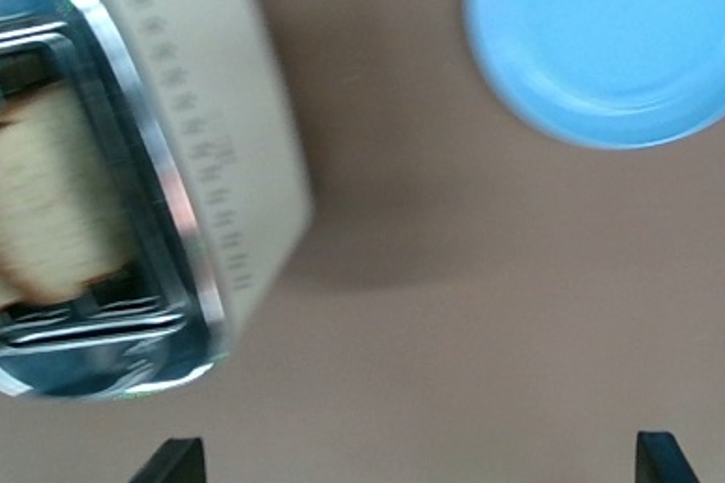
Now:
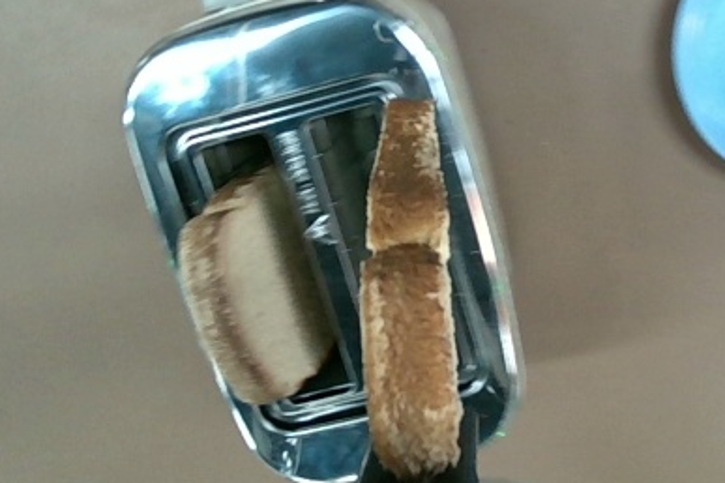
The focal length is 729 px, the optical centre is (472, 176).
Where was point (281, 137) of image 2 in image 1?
out of view
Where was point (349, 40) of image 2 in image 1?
out of view
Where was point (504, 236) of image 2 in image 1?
[309, 169]
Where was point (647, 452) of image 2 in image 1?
[455, 385]
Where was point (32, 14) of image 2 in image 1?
out of view
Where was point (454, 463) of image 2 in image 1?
on the gripper
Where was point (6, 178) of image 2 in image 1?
out of view
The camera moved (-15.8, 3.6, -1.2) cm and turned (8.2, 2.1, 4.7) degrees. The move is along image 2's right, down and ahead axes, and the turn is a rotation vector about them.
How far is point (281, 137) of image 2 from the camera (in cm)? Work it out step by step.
Same point in image 1: out of view, so can't triangulate
Estimated depth ≈ 32.9 cm
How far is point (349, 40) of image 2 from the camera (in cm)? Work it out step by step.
Same point in image 1: out of view, so can't triangulate
Estimated depth ≈ 31.8 cm
